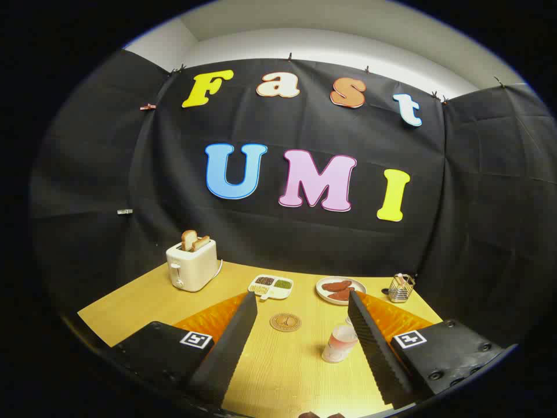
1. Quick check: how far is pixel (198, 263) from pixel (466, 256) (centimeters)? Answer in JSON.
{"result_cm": 132.4}
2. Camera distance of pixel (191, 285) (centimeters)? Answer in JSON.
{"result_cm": 57.0}
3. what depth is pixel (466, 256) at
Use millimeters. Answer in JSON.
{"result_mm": 634}
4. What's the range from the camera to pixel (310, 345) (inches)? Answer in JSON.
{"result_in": 14.3}
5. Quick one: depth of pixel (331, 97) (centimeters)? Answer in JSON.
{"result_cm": 85.5}
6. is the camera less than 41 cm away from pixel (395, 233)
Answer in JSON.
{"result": false}
